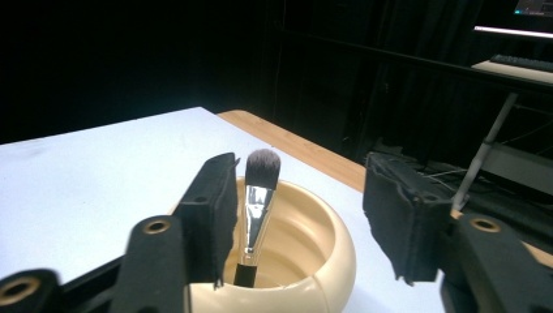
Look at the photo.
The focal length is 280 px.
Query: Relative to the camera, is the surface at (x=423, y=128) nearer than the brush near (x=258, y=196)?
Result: No.
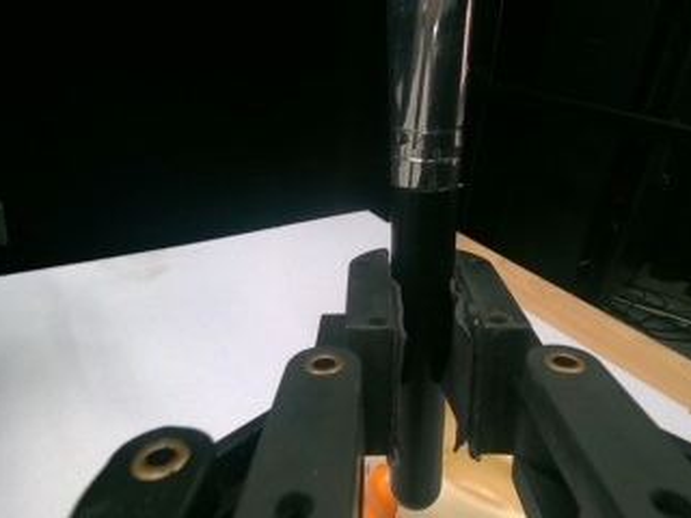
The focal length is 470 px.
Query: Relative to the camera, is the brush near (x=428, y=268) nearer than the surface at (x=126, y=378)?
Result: Yes.
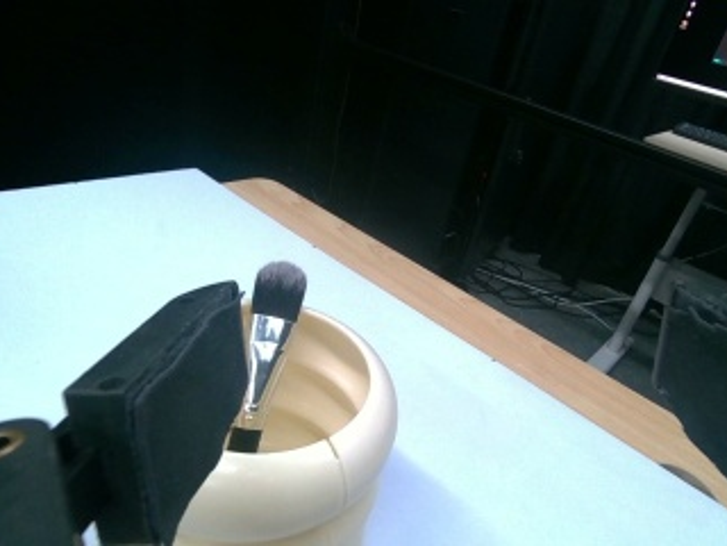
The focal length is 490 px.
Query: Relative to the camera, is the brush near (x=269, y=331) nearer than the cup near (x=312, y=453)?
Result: No.
